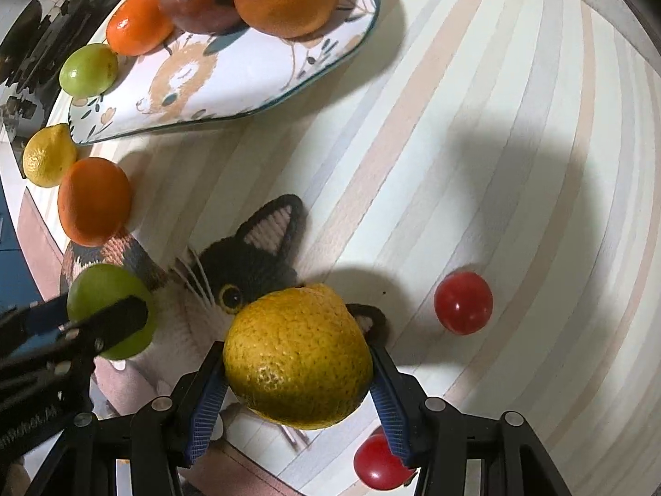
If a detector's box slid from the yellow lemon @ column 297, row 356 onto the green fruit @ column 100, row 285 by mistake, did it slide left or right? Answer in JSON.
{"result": "left"}

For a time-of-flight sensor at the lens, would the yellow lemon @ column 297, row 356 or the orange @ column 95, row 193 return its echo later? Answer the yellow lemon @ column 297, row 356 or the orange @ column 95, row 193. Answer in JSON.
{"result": "the orange"}

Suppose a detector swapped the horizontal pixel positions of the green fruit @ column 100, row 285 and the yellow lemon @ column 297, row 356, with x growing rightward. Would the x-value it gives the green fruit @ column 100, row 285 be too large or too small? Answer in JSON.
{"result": "too large"}

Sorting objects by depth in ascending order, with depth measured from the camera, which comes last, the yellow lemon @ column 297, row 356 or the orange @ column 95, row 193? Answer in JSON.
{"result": "the orange"}

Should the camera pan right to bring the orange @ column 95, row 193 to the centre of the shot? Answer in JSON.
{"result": "no"}

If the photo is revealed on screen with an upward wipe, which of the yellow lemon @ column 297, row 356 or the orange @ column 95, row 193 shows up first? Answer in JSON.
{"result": "the yellow lemon"}

